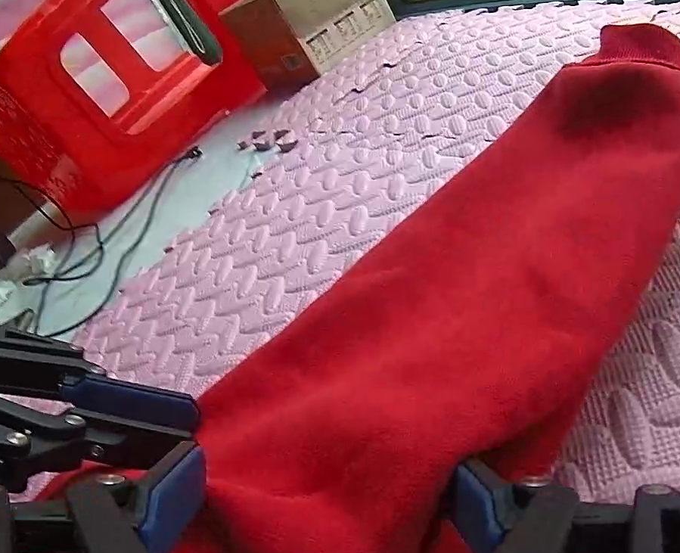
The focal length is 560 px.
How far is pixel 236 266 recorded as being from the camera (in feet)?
1.317

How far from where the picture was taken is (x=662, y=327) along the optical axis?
198 millimetres

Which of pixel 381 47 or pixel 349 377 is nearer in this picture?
pixel 349 377

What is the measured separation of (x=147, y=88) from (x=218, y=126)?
37.4 centimetres

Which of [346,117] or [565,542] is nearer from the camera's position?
[565,542]

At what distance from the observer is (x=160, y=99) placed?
104.1 cm

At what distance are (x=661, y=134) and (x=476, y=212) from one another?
0.316ft

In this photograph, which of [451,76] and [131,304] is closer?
[131,304]

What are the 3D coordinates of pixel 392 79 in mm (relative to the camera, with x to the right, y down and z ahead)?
(54, -203, 555)

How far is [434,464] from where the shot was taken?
0.127 meters

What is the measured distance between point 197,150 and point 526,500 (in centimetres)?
70.3

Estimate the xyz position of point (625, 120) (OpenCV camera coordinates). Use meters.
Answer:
(0.129, -0.072, 0.225)

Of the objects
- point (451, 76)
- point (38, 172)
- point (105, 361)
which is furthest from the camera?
point (38, 172)

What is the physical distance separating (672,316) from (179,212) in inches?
19.06

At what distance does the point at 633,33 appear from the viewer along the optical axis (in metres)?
0.258

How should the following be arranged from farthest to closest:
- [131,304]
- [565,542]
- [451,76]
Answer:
[451,76] > [131,304] > [565,542]

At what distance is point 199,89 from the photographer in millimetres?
769

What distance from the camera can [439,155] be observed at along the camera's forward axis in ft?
1.272

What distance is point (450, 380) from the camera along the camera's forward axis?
15.6cm

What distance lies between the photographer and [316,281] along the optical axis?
33.6 cm

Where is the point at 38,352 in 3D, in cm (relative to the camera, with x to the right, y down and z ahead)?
(-14.0, 3.4, 23.4)

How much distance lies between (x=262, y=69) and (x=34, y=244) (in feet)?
1.474

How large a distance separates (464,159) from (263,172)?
22.0 cm
